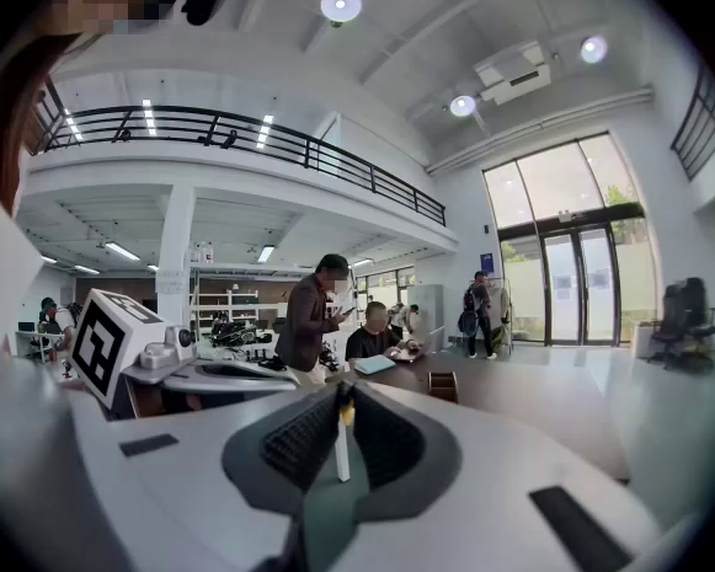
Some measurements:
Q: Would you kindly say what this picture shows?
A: It shows a wide-angle view from a gripper holding a thin white object in a bright, high-ceilinged workspace with several people in the background.
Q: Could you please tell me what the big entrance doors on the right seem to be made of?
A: Glass with dark frames, probably metal
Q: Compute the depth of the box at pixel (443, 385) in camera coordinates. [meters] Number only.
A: 0.61
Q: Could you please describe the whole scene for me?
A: A gripper with dark, textured fingers is in the foreground, and a white block with black square markings is to the left. Behind it, one person stands looking at something in their hand while another sits at a table, and a few more people are farther back. The room is a tall white hall with a railed upper level, ceiling lights and large glass doors on the right.
